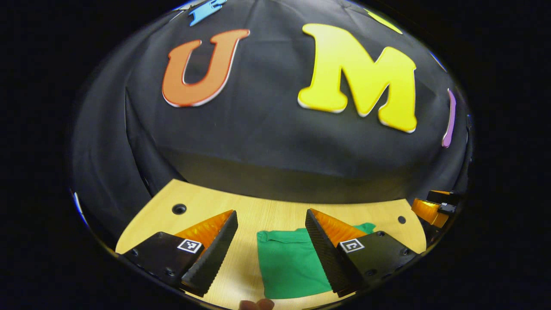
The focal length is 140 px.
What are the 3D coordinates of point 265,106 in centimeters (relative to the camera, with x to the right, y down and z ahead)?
(-1.8, -11.9, 26.8)

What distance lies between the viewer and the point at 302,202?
0.414m

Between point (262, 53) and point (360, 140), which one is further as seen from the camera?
point (360, 140)

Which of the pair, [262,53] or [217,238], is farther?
[262,53]

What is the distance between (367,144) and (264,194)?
13.26 inches

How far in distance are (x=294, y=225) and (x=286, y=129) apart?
293 mm

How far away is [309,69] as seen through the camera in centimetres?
22.2

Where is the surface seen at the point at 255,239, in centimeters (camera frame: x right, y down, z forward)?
(-5.0, 24.3, 29.4)

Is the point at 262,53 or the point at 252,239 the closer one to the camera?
the point at 262,53

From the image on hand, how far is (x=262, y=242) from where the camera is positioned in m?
0.284

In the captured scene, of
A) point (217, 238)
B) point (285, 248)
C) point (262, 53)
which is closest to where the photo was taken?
point (217, 238)

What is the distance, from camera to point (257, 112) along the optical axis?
27.5 centimetres

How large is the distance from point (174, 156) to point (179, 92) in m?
0.222

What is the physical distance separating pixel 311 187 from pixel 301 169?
77 mm

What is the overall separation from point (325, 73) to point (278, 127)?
169 mm

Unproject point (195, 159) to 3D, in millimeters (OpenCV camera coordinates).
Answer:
(-227, 9, 352)

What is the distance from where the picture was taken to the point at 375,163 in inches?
12.54

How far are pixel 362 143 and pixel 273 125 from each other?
0.740ft

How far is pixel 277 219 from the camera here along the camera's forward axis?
0.359 meters

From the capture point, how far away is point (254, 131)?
0.298 m

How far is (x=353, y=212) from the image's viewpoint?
0.413 meters

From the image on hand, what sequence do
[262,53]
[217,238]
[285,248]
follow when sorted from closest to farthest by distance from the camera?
[217,238]
[262,53]
[285,248]

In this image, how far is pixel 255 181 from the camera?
1.227 ft
